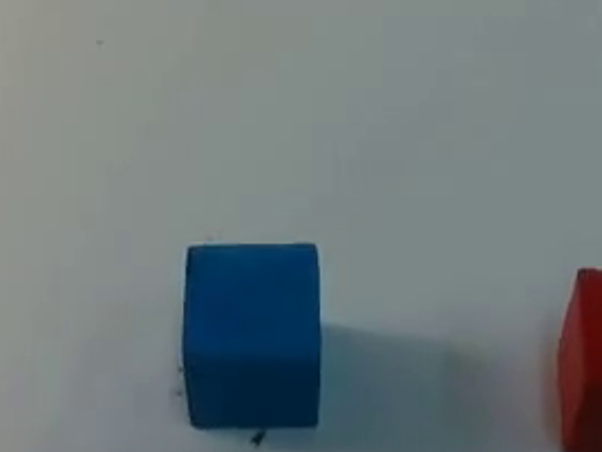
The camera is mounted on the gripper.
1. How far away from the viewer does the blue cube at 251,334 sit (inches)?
18.6 inches
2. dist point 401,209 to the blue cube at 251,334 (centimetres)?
12.7 centimetres
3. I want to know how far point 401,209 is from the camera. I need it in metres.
0.575 metres
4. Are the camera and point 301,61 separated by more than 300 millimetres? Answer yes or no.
Yes
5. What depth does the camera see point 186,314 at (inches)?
18.8 inches
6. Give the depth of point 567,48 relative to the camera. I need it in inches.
25.0 inches
